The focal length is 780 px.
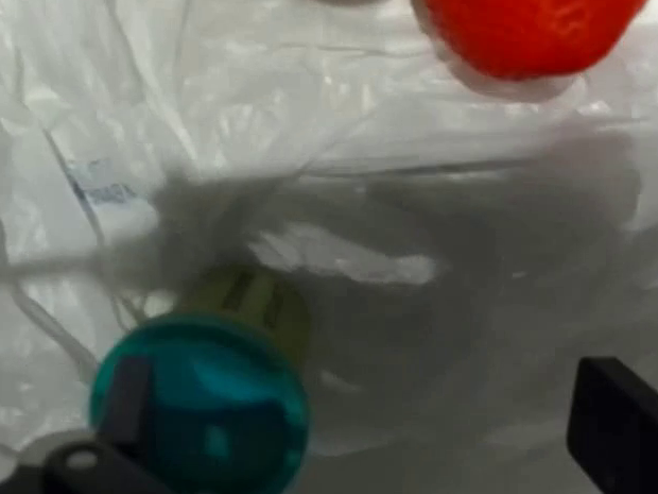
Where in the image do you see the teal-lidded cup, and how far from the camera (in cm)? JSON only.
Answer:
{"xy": [215, 420], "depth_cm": 17.3}

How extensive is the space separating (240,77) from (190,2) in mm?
22

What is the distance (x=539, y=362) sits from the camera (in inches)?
8.20

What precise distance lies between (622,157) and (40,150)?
0.477 ft

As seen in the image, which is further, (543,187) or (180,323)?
(543,187)

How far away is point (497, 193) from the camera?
0.655ft

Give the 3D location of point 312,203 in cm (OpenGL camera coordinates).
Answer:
(-0.5, 1.2, -20.9)

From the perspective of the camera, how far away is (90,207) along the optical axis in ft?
0.679

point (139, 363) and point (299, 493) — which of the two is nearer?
point (139, 363)

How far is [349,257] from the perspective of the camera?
8.39 inches

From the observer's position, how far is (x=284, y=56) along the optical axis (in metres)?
0.198

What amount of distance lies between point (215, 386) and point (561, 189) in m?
0.095

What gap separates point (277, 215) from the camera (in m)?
0.210

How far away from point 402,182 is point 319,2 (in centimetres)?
4.9

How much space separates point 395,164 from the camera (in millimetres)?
202

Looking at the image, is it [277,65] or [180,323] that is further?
[277,65]

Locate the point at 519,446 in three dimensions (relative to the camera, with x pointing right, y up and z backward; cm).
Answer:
(5.1, -5.4, -21.7)

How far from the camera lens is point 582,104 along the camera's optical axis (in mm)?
191
